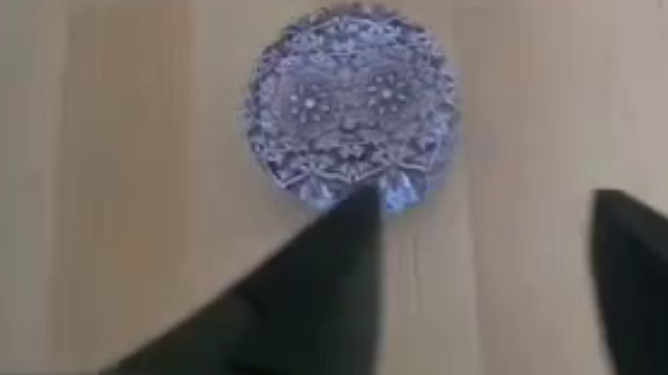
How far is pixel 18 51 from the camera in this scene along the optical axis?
29.8cm

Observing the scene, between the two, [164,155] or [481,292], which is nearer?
[481,292]

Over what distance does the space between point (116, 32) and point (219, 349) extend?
24.6cm

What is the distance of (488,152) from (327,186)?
6.1cm

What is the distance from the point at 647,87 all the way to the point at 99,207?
0.624ft

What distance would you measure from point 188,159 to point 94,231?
0.130ft

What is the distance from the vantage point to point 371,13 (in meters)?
0.231

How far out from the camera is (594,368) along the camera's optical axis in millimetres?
238

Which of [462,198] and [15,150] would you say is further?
[15,150]

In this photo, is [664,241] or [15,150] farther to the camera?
[15,150]

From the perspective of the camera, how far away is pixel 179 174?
276 millimetres

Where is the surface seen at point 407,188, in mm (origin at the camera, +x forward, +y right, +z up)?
(221, 21, 0)

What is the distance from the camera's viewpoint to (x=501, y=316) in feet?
0.807

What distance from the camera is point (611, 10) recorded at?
25.4 centimetres

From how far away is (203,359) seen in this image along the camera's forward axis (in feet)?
0.211

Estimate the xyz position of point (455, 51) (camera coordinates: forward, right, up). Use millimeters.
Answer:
(263, 42, 47)

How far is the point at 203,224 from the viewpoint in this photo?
0.272 metres

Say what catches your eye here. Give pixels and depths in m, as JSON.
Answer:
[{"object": "holder", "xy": [354, 106], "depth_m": 0.229}]
